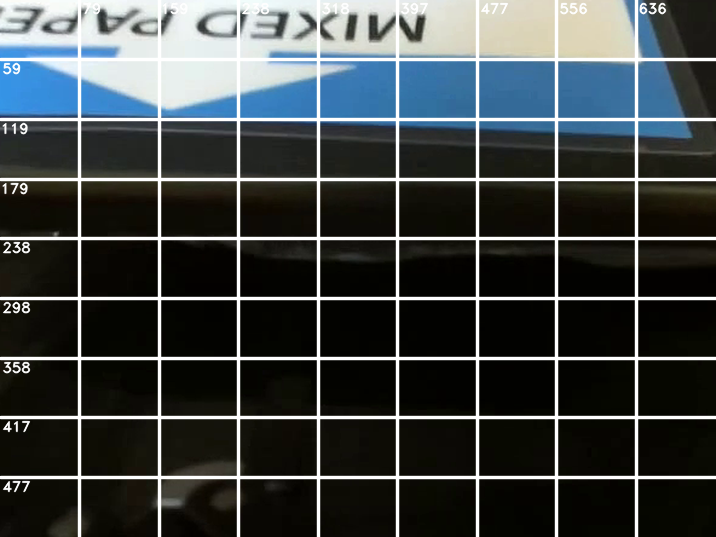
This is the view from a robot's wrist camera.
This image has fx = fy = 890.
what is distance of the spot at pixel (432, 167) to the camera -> Approx. 9 inches
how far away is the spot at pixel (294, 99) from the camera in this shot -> Approx. 10 inches
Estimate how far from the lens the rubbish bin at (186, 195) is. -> Approx. 9 inches
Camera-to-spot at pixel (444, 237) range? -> Approx. 9 inches
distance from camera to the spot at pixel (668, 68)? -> Approx. 10 inches
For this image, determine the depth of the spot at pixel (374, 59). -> Approx. 10 inches
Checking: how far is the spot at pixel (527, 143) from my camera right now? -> Approx. 9 inches
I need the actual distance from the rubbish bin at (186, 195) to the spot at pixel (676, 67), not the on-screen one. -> Approx. 6 inches
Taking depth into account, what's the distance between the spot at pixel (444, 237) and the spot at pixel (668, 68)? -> Approx. 4 inches
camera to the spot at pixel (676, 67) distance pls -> Approx. 10 inches
